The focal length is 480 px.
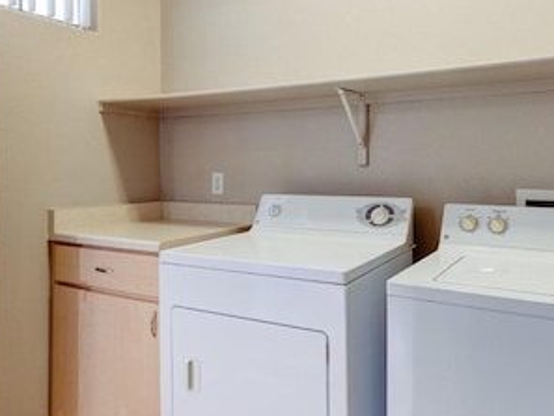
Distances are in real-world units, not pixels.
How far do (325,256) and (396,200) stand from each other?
0.46 metres

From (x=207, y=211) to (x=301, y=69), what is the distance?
0.87 m

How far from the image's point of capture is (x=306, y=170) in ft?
7.16

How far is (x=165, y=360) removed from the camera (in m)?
1.63

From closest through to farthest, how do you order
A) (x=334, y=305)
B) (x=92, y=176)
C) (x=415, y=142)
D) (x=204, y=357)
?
(x=334, y=305)
(x=204, y=357)
(x=415, y=142)
(x=92, y=176)

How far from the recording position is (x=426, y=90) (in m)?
1.85

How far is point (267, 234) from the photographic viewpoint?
2.06 meters

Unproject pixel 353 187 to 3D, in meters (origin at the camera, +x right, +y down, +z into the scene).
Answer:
(0.34, -0.10, 2.07)

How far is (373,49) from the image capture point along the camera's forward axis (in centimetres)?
197

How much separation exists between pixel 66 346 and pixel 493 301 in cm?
175

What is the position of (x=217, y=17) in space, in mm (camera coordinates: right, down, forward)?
(-291, -959, 2379)

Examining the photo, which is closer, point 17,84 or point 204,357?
point 204,357

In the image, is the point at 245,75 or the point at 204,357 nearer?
the point at 204,357

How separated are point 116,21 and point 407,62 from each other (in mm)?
1425

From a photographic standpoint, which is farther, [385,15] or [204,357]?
[385,15]

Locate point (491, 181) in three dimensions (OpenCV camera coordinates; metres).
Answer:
(0.81, -0.10, 1.76)

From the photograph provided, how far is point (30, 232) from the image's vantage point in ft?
6.78

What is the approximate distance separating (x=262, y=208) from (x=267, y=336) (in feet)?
2.74

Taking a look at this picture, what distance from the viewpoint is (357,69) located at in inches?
79.4

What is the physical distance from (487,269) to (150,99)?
5.19ft

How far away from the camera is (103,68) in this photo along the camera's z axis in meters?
2.32

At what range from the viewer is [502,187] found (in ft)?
5.71

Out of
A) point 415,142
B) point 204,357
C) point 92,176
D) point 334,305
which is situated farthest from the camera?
point 92,176
